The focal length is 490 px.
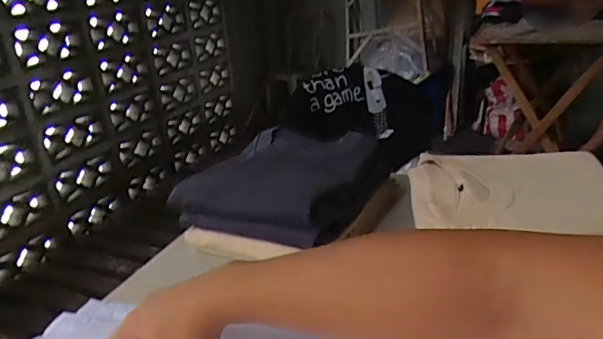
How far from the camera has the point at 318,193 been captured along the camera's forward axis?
0.627m

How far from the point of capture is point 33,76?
2341 millimetres

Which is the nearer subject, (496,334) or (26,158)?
(496,334)

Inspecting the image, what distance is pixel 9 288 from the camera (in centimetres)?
226.0

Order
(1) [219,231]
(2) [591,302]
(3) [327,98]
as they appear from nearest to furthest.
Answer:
(2) [591,302] < (1) [219,231] < (3) [327,98]

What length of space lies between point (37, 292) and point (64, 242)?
39.6cm

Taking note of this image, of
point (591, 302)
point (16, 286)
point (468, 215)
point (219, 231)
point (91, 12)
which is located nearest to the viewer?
point (591, 302)

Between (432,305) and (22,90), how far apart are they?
246.0 centimetres

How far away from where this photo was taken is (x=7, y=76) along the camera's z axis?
2.213 metres

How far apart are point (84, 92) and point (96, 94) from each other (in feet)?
0.228

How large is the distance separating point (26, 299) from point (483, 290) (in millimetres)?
2416

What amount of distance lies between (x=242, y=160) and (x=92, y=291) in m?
1.728

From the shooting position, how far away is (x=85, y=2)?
2.575 metres

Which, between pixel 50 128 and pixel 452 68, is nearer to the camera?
pixel 50 128

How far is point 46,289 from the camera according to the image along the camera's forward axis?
89.44 inches

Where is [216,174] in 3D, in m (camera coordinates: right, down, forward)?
(-0.132, 0.007, 0.757)

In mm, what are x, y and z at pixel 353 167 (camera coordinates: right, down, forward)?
(85, -3, 789)

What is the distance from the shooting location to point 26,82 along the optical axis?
2.302 m

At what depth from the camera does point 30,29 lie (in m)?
2.273

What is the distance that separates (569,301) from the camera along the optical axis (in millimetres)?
259

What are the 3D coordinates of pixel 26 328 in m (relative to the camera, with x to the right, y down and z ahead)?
(-1.157, 0.667, 2.054)

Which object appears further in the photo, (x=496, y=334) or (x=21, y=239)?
(x=21, y=239)

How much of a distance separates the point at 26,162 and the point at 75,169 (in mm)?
313
